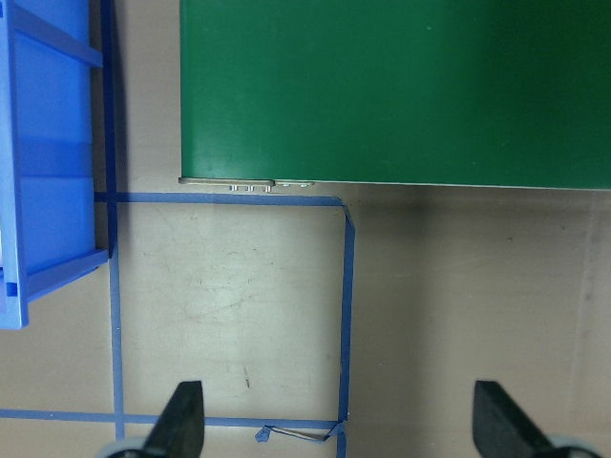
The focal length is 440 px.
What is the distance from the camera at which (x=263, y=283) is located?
1.489ft

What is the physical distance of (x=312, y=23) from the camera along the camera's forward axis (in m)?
0.354

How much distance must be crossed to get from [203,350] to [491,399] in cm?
37.8

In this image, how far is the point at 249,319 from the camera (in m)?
0.459

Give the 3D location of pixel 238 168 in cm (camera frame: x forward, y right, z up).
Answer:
(36.9, -5.8, 5.2)

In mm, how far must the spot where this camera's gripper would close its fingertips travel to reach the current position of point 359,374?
322

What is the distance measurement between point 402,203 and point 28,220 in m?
0.325

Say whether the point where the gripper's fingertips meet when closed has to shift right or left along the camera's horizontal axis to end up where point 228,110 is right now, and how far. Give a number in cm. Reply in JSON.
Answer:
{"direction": "left", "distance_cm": 7.8}

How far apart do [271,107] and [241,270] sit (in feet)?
0.564

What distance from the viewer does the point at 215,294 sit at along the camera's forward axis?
1.496 feet

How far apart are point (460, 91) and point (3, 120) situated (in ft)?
1.109

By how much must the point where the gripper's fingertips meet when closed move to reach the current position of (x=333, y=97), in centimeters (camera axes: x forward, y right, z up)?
(20.1, 0.9, 16.6)

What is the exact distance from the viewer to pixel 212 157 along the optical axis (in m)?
0.369

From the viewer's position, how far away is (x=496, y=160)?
0.365 metres

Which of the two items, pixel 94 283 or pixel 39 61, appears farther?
pixel 94 283

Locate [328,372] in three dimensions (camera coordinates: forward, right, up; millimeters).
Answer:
(465, 22, -149)

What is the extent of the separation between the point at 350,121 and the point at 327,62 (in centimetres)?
5.1

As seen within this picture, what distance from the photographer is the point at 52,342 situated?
465 mm

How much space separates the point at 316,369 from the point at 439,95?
293 mm

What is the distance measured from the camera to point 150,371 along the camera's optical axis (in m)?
0.468

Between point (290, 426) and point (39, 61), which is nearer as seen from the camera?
point (39, 61)

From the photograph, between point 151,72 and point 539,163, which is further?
point 151,72

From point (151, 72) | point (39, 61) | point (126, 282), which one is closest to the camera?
point (39, 61)

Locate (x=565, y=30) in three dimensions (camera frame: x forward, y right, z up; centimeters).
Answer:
(35.3, 20.6, 16.1)

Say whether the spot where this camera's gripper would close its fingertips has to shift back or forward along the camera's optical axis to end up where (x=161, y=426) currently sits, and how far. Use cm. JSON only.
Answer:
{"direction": "back", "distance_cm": 4.4}

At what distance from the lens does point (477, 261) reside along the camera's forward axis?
44.7 centimetres

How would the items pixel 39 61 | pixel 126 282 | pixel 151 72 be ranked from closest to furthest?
1. pixel 39 61
2. pixel 151 72
3. pixel 126 282
